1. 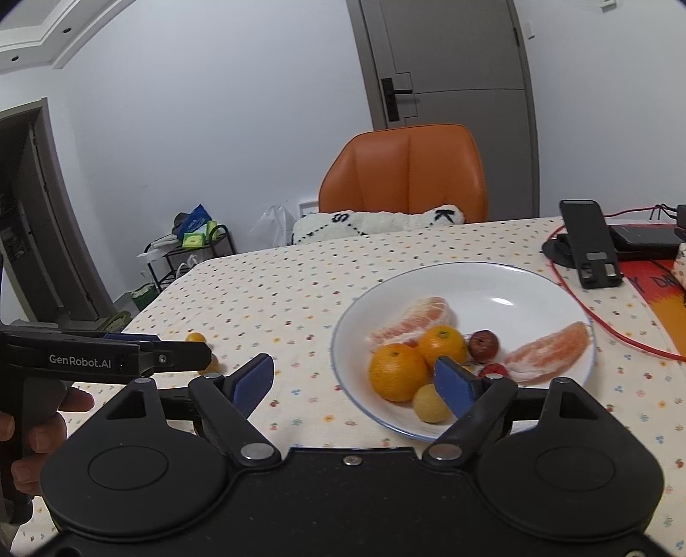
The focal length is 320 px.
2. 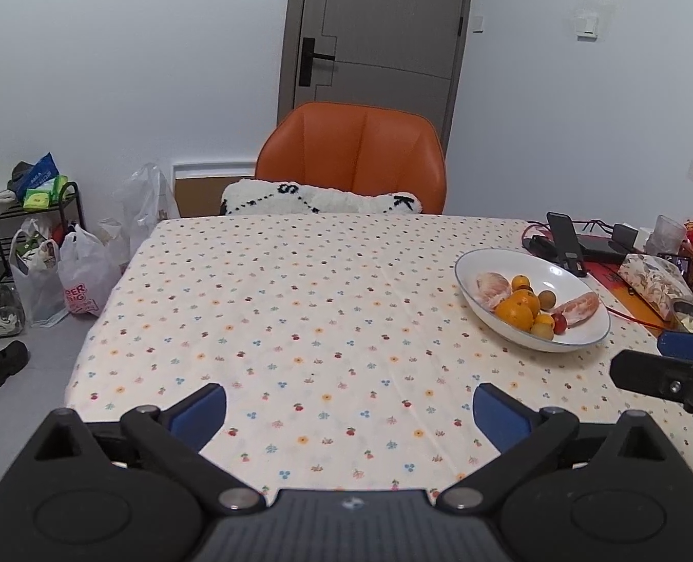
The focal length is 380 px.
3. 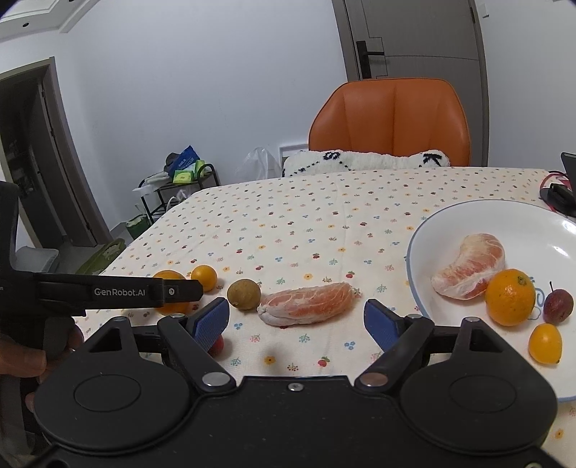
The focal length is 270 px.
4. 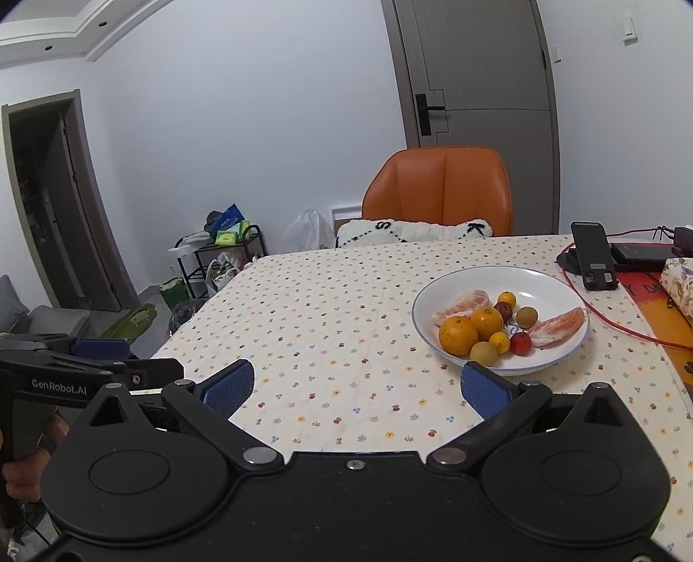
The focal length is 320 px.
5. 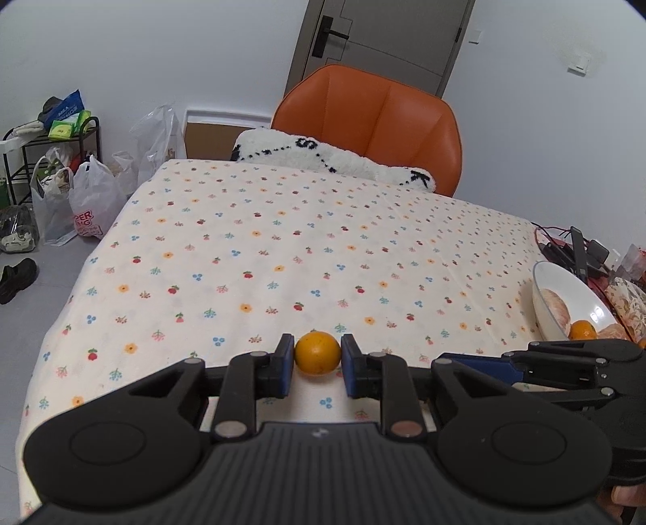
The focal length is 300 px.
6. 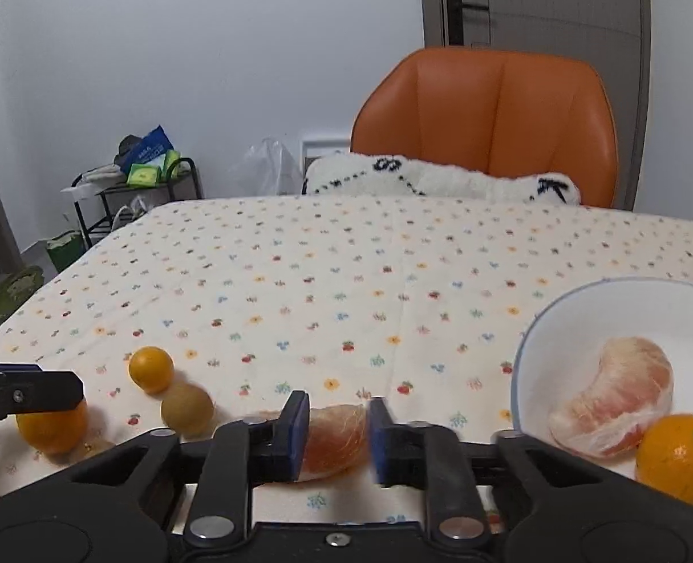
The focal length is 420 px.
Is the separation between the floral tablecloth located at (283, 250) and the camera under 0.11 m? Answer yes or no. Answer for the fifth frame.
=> No
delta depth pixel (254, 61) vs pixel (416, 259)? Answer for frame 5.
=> 0.897 m
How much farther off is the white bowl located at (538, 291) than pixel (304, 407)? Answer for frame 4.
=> 0.063 m
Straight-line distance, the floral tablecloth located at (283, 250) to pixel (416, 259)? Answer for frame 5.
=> 0.135 m
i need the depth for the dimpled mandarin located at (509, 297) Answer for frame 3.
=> 0.125 m
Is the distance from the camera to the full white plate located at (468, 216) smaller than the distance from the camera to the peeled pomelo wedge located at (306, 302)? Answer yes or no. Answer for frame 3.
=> No
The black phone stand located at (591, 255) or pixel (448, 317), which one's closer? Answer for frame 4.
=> Pixel (448, 317)
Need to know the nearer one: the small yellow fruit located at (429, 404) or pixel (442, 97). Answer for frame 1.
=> The small yellow fruit located at (429, 404)
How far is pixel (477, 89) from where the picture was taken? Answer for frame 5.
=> 1.188 m
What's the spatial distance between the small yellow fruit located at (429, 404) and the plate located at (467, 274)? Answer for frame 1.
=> 0.158 m
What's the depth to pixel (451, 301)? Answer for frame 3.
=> 0.167 m
